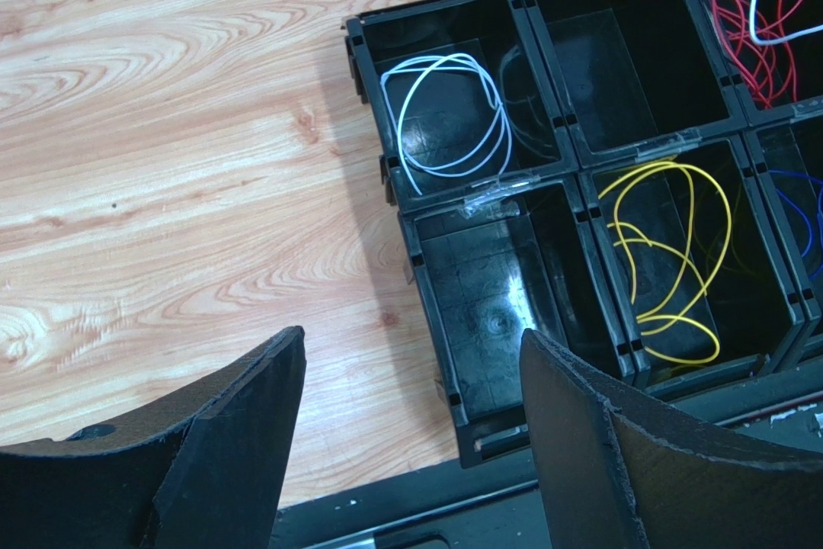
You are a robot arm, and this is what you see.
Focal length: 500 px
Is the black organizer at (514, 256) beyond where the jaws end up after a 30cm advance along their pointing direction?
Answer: no
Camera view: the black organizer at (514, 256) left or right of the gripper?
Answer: right
